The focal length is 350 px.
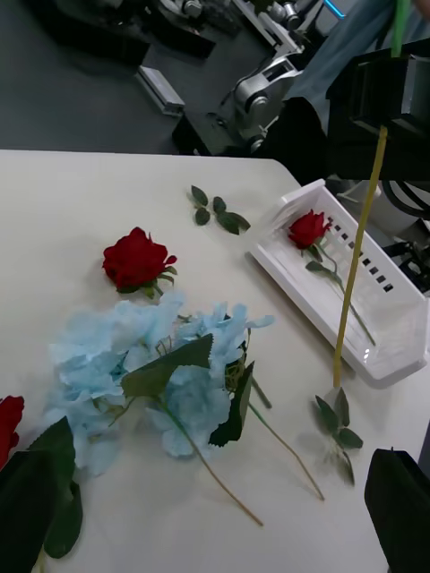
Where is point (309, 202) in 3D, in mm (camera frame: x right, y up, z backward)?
(208, 182, -759)

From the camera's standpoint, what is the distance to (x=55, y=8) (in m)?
2.071

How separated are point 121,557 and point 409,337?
0.602 m

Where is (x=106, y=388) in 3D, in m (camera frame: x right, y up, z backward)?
(-0.087, -0.083, -0.285)

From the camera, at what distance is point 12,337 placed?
344mm

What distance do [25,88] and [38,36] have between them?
598mm

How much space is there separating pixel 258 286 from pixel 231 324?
26.6cm

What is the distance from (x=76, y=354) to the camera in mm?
305

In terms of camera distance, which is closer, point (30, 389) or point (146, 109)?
point (30, 389)

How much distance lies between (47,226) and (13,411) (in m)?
0.254

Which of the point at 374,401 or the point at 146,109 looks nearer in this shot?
the point at 374,401

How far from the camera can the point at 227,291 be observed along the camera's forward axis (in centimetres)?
57.1

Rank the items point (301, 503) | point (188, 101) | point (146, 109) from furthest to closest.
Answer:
1. point (188, 101)
2. point (146, 109)
3. point (301, 503)

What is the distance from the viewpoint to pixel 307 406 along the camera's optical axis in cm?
52.9

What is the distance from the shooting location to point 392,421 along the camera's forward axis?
63.3 centimetres

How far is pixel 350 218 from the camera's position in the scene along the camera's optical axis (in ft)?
2.522

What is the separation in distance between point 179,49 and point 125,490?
3.943 m

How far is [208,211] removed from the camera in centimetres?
66.1

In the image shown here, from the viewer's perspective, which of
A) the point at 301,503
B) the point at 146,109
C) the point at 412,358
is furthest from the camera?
the point at 146,109

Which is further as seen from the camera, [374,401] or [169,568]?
[374,401]

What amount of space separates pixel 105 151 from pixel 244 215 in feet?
4.747

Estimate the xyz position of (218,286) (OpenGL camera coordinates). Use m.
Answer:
(0.008, 0.000, -0.562)

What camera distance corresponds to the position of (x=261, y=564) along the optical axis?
0.358m
